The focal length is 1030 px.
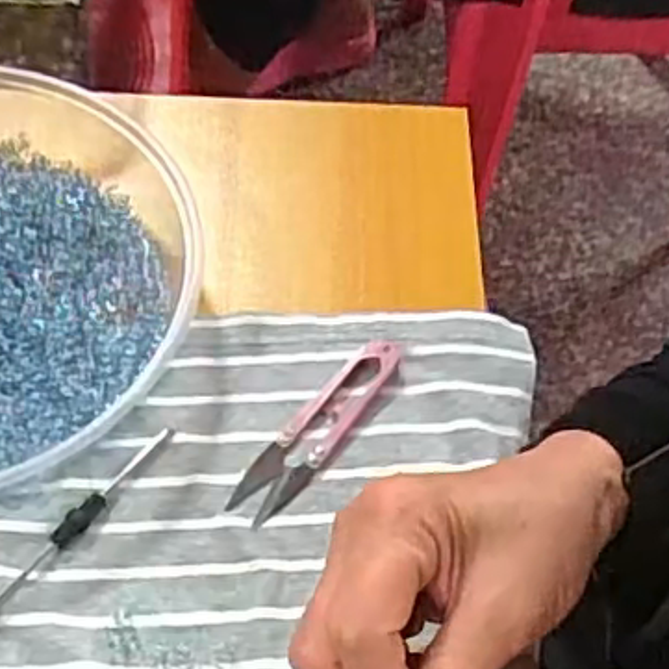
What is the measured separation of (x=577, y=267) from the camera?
4.017 feet

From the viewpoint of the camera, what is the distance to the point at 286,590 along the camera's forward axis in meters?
0.402

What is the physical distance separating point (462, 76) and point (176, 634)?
836 millimetres

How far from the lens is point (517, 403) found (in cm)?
45.9

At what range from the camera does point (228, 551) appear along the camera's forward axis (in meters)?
0.411

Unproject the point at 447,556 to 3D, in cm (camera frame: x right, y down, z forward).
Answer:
(3.5, 7.0, 31.7)

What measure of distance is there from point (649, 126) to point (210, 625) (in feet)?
3.782

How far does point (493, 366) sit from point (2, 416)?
0.216m

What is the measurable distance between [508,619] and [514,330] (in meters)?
0.193

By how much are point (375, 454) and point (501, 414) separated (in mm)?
61

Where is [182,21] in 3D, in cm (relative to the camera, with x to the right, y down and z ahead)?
(-10.3, -20.8, 72.1)

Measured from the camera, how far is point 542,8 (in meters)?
0.938

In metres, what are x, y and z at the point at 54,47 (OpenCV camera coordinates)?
(-0.163, -0.164, 0.620)

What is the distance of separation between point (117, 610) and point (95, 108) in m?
0.235

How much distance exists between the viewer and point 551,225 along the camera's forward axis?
1262mm

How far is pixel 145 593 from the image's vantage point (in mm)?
398

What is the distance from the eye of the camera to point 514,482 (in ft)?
1.114

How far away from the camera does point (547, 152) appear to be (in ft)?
4.333
